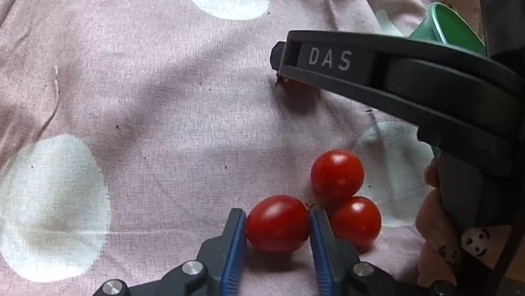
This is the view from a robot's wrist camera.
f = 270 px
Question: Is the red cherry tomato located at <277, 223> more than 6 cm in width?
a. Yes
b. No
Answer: b

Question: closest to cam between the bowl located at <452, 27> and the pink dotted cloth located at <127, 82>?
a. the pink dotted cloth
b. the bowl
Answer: a

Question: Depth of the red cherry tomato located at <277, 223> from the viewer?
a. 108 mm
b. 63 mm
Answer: a

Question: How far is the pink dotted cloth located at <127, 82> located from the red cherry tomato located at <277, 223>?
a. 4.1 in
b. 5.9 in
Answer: a

